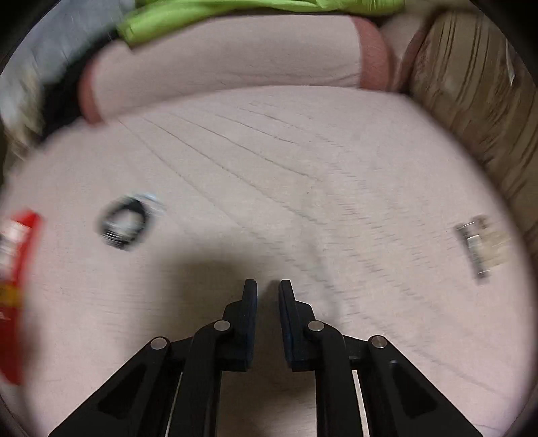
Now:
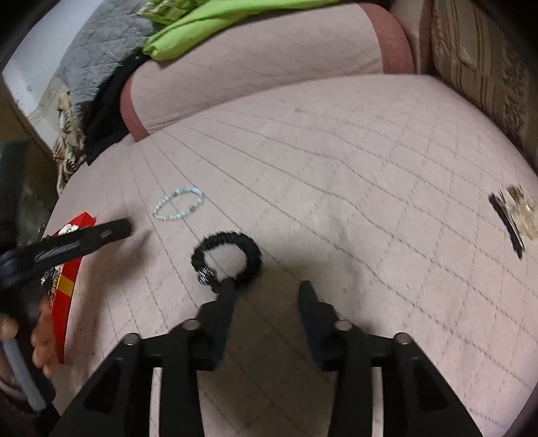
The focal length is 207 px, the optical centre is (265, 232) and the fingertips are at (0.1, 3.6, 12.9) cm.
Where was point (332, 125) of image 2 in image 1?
[306, 138]
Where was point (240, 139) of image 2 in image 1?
[204, 141]
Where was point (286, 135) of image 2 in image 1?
[256, 143]
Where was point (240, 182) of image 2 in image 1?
[201, 191]
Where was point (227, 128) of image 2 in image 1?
[190, 127]
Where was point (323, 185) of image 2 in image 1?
[294, 205]
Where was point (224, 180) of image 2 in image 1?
[183, 187]
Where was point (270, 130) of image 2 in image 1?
[238, 135]
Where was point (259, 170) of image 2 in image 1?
[223, 180]
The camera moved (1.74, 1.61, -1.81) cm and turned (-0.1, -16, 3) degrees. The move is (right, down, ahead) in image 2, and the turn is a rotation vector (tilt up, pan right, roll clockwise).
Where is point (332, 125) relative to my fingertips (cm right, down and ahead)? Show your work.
In image 1: (306, 138)
Lens distortion: too large to triangulate
Depth by eye ≈ 21.0 cm
Right of the camera ≈ 7.8 cm
Down from the camera ≈ -12.6 cm
From the fingertips = (right, down, depth) − fingertips = (7.8, -12.6, 21.0) − (0.1, 3.6, 12.9) = (7.7, -16.2, 8.1) cm
If I closed now, would that point be between the fingertips? no
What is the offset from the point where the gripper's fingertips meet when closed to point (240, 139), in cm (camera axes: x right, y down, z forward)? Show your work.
In image 1: (204, 141)
Lens distortion: too large to triangulate
Depth by eye ≈ 25.0 cm
Right of the camera ≈ -3.3 cm
Down from the camera ≈ -12.2 cm
From the fingertips = (right, down, depth) − fingertips = (-3.3, -12.2, 25.0) − (0.1, 3.6, 12.9) = (-3.4, -15.8, 12.1) cm
If I closed now, would that point be between the fingertips? no
